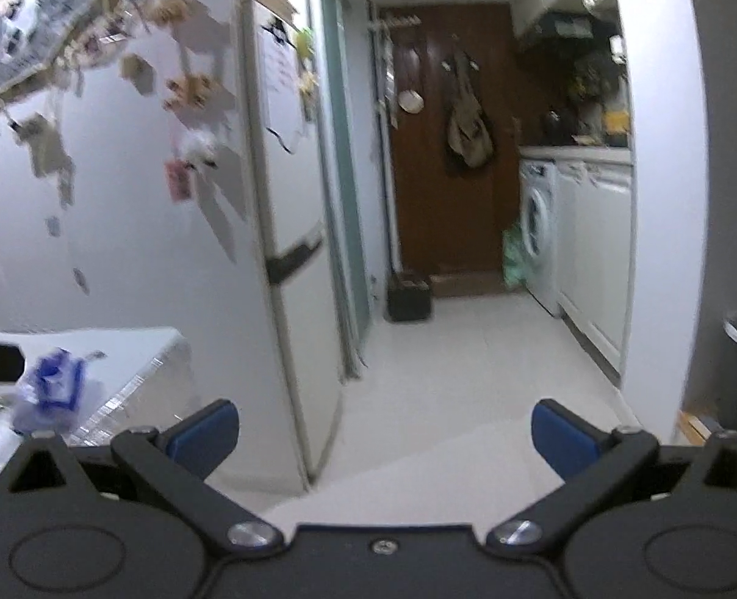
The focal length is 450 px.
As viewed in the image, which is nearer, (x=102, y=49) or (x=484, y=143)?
(x=102, y=49)

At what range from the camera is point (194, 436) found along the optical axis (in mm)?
105

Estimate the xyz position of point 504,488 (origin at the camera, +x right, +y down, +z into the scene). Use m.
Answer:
(0.395, 0.557, 1.213)

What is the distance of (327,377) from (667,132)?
1323mm

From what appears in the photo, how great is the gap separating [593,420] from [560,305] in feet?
3.066

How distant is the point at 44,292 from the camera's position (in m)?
1.187

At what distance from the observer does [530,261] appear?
2.680 metres

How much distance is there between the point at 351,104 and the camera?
100.99 inches

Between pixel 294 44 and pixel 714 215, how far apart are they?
1.263 metres

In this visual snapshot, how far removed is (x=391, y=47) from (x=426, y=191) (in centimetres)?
101.3

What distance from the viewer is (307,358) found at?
53.17 inches

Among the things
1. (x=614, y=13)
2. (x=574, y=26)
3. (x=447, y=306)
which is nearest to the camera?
(x=614, y=13)

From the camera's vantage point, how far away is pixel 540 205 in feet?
7.578

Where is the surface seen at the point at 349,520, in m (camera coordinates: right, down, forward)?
(-0.058, 0.620, 1.171)

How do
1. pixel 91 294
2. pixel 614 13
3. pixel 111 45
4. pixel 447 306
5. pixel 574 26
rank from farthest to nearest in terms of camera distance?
pixel 447 306, pixel 574 26, pixel 614 13, pixel 91 294, pixel 111 45

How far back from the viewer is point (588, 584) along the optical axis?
0.042 metres

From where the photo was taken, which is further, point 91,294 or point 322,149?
point 322,149

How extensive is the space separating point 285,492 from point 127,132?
112.9 cm

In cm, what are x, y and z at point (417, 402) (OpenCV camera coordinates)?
(18.8, 40.4, 174.5)

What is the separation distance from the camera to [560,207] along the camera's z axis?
6.837 ft

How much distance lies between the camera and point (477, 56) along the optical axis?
8.963 ft

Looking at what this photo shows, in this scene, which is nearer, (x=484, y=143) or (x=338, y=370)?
(x=338, y=370)

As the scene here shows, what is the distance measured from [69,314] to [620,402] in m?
1.877
